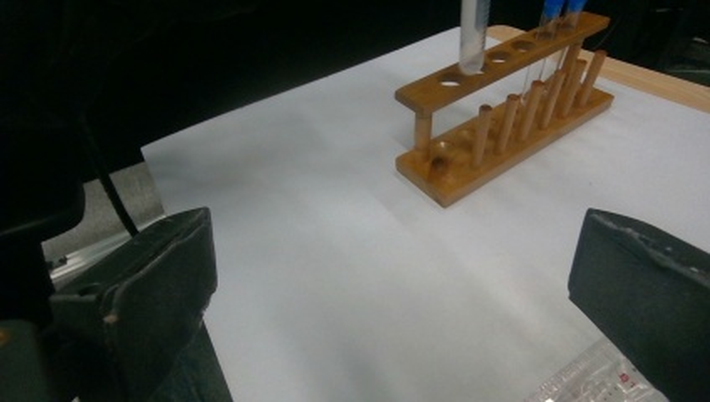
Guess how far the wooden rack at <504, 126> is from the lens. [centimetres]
30.3 centimetres or so.

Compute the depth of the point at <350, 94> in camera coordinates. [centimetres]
Roughly 46.3 centimetres from the viewpoint.

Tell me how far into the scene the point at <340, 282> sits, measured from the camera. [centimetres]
I'd say 26.8 centimetres.

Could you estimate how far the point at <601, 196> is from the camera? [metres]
The depth is 0.302 metres.

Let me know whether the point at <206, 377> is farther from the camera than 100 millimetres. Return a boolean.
true

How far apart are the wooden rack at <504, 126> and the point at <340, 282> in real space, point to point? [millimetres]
Looks like 186 millimetres.

